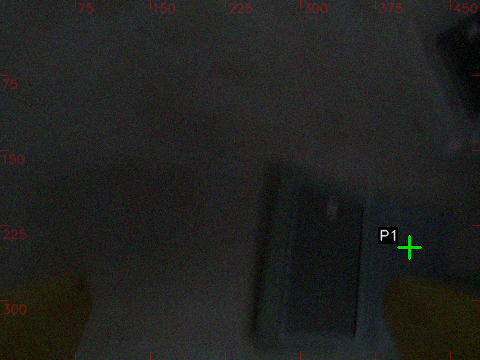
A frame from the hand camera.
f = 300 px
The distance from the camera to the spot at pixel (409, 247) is 8.2 inches.
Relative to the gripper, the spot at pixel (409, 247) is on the right.
